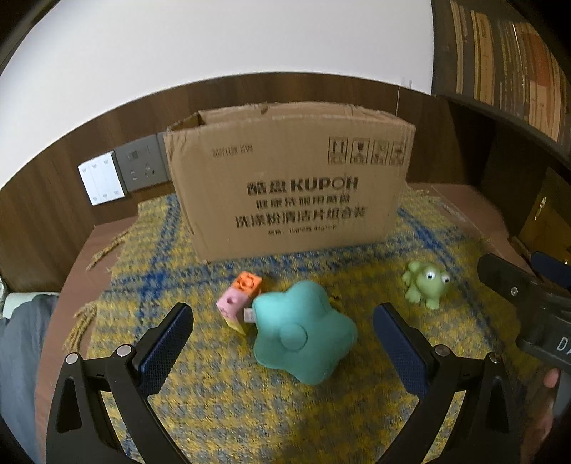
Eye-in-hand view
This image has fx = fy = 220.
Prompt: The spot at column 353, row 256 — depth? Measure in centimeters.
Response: 24.4 centimetres.

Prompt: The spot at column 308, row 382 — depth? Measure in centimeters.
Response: 13.1 centimetres.

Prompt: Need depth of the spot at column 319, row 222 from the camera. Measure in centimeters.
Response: 22.3 centimetres.

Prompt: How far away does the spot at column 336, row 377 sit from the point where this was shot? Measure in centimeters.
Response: 14.6 centimetres.

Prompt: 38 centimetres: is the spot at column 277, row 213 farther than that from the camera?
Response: Nope.

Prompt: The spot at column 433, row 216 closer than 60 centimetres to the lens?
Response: Yep.

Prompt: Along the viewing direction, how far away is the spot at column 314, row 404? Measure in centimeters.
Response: 13.0 centimetres.

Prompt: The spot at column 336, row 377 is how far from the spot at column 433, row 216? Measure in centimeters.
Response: 30.3 centimetres.

